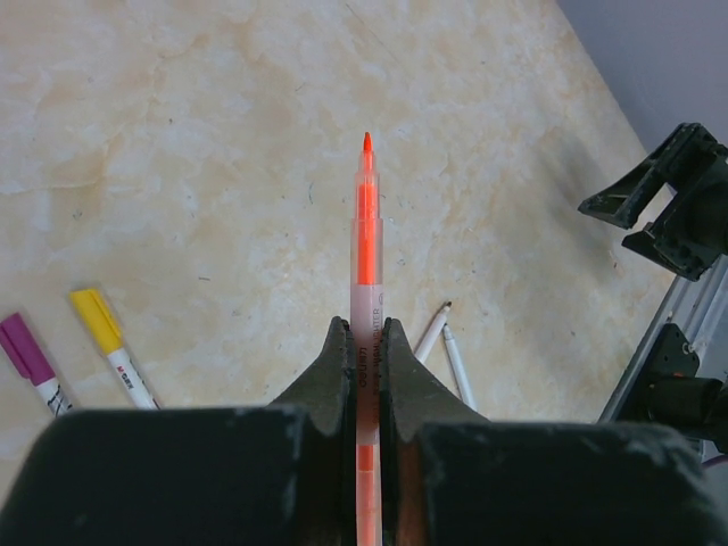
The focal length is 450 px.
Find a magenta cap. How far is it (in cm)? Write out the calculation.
Location: (18, 344)
Opposite edges: (5, 320), (41, 383)
Apparent size = sqrt((41 - 5)^2 + (383 - 320)^2) = 73 px
Actual size ≈ 3.9 cm
Depth = focal length * actual size / apparent size = 450 * 3.9 / 73 = 24.0 cm
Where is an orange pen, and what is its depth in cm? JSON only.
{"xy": [367, 295], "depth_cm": 12.9}
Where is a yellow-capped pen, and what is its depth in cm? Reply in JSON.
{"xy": [89, 304], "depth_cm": 25.6}
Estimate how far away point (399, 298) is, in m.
0.366
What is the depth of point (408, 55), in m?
0.407
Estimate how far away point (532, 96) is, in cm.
47.9
